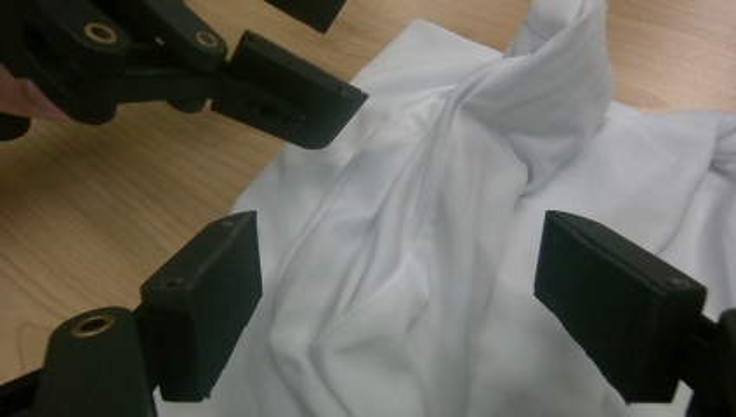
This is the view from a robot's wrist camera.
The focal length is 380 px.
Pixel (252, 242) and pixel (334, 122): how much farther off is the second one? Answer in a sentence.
The gap is 2.3 cm.
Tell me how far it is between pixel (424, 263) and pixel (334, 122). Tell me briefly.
Somewhere around 5.1 cm.
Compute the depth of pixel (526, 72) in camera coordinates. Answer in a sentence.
The depth is 11.6 cm.
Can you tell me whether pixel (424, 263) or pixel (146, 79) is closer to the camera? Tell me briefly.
Pixel (146, 79), by the look of it.
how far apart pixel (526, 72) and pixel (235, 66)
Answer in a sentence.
My estimate is 8.5 cm.
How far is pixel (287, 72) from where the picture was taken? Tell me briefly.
About 9.6 cm.
